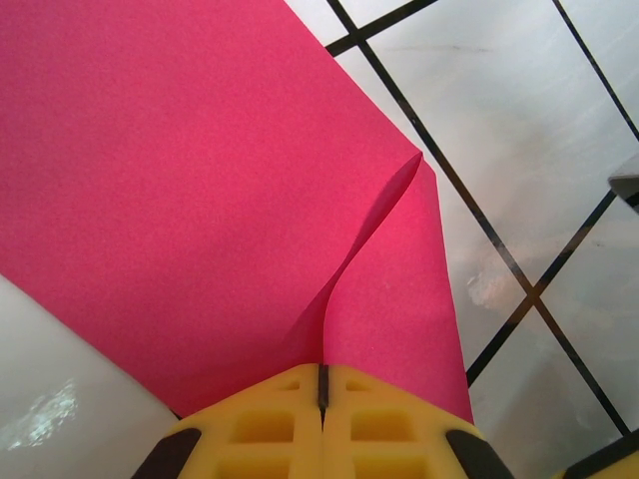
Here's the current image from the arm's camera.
1. If I want the jaws centered on the pink paper sheet located at (210, 195) vertically in the wrist view, how far up or down do I go?
a. 40 mm up
b. 40 mm down
a.
2. Lateral offset direction of the pink paper sheet located at (210, 195) relative to the TCP: left or right?
a. left
b. right
a.
3. How far is the pink paper sheet located at (210, 195) from me, looking through this camera?
a. 17 mm
b. 30 mm
c. 94 mm
d. 53 mm
c.
